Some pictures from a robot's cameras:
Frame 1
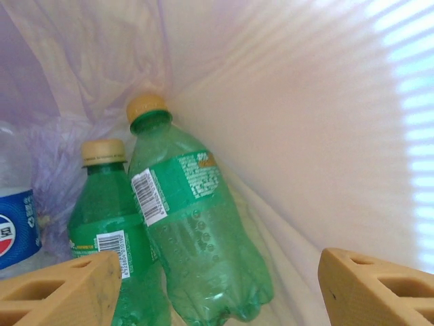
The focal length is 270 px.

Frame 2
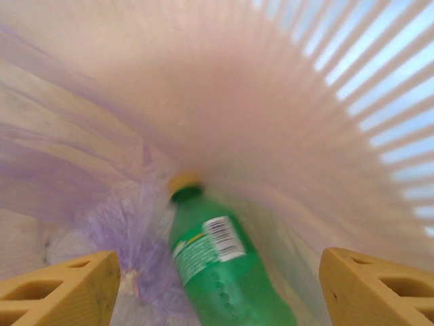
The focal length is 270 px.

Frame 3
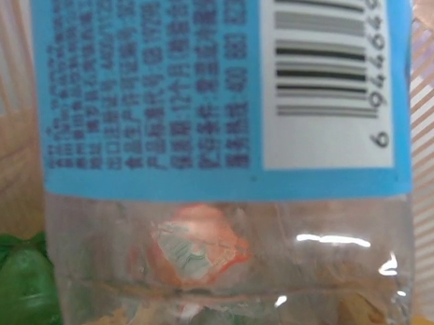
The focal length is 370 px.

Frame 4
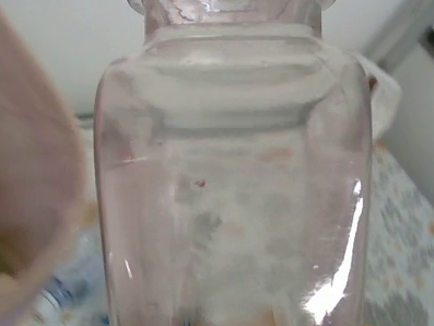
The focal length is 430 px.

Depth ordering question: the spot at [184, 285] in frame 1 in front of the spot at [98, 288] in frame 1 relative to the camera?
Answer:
No.
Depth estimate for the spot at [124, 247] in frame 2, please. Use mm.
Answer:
The distance between the camera and the spot at [124, 247] in frame 2 comes out to 241 mm.
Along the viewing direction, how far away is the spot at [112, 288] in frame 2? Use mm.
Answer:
Measured from the camera, the spot at [112, 288] in frame 2 is 91 mm away.
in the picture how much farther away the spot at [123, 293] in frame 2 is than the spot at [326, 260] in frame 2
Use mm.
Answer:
From the camera, the spot at [123, 293] in frame 2 is more distant than the spot at [326, 260] in frame 2 by 153 mm.
